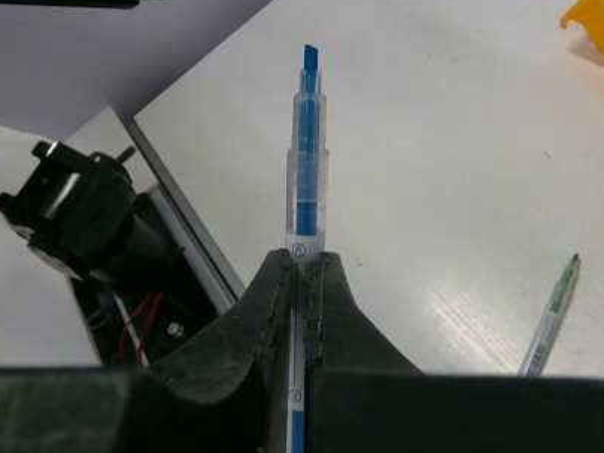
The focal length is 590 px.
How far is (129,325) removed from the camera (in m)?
0.515

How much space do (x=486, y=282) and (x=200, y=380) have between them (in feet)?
1.140

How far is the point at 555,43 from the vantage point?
0.470 metres

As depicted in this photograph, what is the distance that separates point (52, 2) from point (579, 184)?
0.354 meters

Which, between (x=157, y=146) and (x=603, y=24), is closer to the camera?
(x=603, y=24)

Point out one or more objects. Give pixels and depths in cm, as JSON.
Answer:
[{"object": "green pen", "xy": [551, 318], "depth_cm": 35.6}, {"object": "thin blue pen", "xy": [304, 176], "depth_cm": 13.9}]

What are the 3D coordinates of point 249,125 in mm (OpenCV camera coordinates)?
(-53, -104, 600)

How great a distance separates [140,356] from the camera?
0.491 meters

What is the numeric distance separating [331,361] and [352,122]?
46.9cm

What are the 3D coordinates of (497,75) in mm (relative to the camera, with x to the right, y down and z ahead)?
(166, -128, 483)

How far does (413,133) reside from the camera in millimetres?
492

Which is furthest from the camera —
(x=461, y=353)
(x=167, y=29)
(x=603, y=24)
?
(x=167, y=29)

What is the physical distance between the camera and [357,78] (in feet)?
1.846

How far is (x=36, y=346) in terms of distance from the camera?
56.8cm

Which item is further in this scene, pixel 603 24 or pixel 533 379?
pixel 603 24

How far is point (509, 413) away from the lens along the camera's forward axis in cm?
3.3

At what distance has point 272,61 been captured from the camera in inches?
25.29

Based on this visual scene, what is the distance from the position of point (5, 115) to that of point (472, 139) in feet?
1.750
